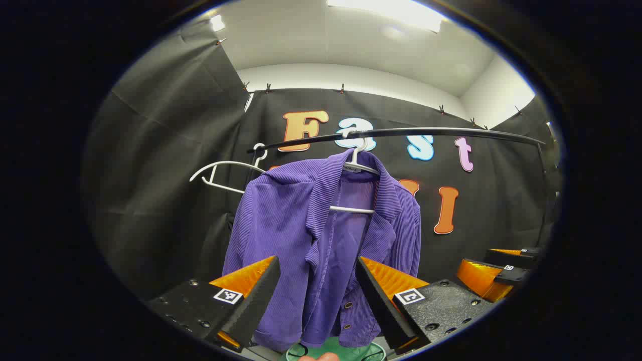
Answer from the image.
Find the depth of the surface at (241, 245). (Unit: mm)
Around 185 millimetres.
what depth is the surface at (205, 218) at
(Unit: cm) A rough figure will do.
Around 59 centimetres.
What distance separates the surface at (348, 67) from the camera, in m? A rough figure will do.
Around 1.27 metres.
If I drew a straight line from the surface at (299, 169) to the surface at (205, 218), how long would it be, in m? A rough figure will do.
Around 0.64 metres.
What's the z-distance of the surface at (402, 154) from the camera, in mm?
Around 675 millimetres.
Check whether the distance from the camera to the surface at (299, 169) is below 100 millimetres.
No.
